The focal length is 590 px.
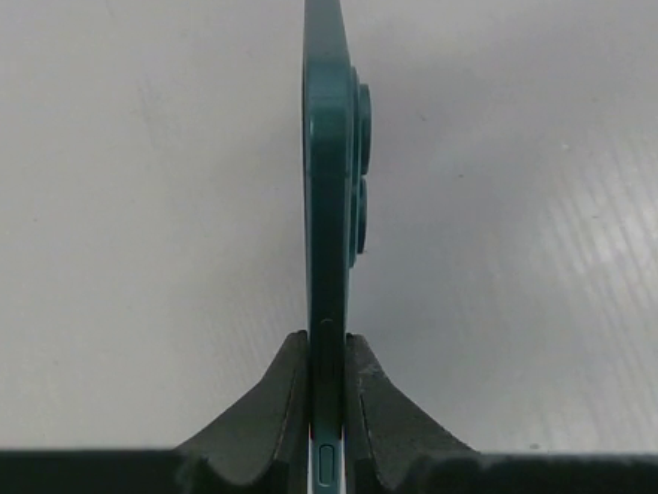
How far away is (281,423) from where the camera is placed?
0.088 metres

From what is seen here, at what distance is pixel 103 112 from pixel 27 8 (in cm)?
5.9

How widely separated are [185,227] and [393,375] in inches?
4.01

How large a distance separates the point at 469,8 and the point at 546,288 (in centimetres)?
10.0

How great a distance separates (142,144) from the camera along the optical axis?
0.799 ft

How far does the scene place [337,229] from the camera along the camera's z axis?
3.78 inches

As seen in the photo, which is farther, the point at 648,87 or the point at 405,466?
the point at 648,87

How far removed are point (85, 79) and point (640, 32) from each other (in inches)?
8.32

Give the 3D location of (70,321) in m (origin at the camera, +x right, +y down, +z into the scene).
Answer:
(-0.114, 0.033, 0.258)

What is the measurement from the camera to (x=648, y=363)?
0.627 feet

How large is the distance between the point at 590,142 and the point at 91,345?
8.46 inches

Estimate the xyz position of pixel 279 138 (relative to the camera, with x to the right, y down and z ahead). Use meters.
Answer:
(-0.019, -0.041, 0.226)

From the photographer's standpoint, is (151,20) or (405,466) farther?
(151,20)

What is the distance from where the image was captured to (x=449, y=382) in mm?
211

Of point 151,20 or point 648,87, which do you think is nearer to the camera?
point 648,87

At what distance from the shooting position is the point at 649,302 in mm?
190

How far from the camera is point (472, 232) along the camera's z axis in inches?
8.11

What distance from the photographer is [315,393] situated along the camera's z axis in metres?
0.116

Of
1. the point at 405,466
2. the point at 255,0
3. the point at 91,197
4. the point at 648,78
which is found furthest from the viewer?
the point at 91,197

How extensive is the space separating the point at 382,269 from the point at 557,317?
2.49 inches

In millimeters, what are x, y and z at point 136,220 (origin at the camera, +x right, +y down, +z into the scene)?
(-80, -11, 246)

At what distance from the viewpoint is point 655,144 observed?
0.188 m

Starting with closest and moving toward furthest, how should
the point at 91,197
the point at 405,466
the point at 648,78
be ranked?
1. the point at 405,466
2. the point at 648,78
3. the point at 91,197
